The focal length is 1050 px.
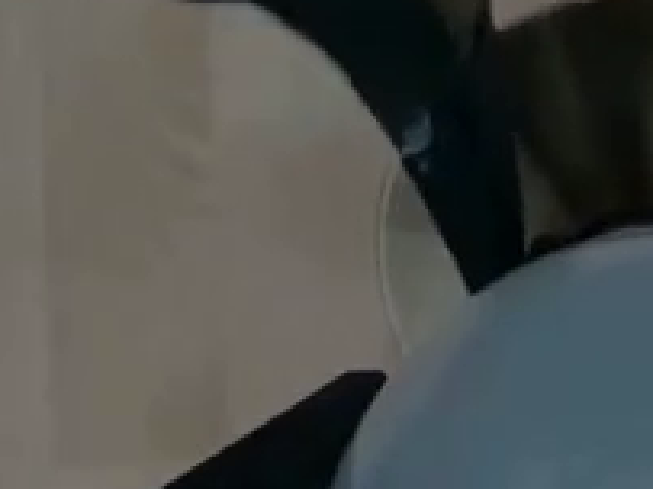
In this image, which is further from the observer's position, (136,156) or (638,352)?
(136,156)

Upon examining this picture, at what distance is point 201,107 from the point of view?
286 millimetres

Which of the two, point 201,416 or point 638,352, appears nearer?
point 638,352

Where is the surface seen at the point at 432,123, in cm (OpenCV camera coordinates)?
(1.4, -1.6, 13.8)

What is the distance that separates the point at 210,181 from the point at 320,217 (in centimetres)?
3.0

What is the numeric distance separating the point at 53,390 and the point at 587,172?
0.565 ft

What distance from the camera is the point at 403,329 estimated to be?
0.892 ft

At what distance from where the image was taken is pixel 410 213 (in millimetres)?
274

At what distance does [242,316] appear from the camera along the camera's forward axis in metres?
0.28

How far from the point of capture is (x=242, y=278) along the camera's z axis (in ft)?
0.92

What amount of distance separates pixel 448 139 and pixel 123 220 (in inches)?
6.33

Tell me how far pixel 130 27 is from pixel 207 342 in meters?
0.09

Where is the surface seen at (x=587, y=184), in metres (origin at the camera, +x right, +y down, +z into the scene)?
(0.039, -0.009, 0.155)

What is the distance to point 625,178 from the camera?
6.09 inches

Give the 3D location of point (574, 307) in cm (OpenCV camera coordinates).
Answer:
(1.9, 0.5, 7.9)

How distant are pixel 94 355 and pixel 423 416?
0.699ft

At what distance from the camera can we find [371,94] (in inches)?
5.34

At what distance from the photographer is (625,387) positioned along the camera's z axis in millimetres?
73

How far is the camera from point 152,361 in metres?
0.28
